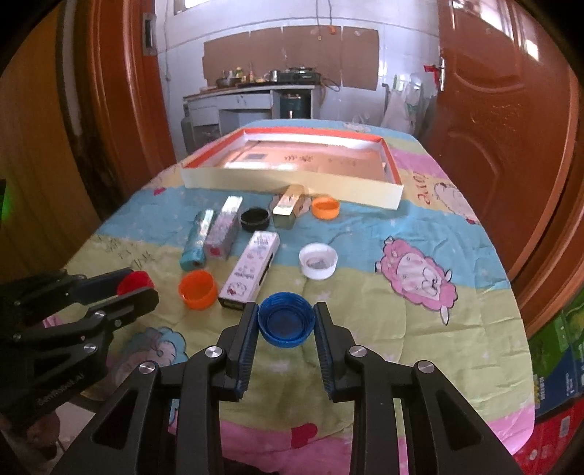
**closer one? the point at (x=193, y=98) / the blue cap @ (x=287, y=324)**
The blue cap @ (x=287, y=324)

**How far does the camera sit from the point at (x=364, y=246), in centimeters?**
Approx. 20.2 centimeters

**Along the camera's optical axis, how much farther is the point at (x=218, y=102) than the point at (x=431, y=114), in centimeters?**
Approx. 41.3 centimeters

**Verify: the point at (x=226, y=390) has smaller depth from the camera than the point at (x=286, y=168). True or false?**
True

